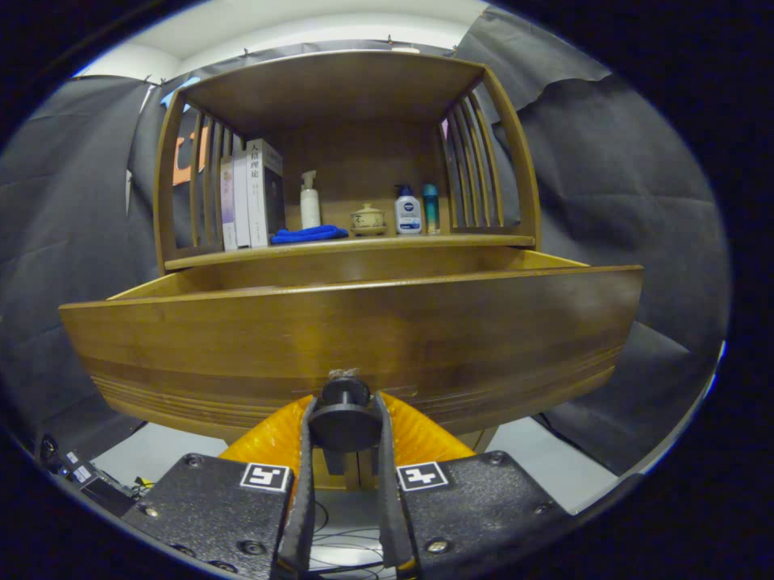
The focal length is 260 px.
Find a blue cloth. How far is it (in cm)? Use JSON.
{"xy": [322, 232], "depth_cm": 50.1}
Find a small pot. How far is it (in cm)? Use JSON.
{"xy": [365, 218], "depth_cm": 55.3}
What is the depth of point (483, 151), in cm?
37.6
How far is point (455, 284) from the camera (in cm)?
12.5
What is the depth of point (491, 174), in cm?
35.2
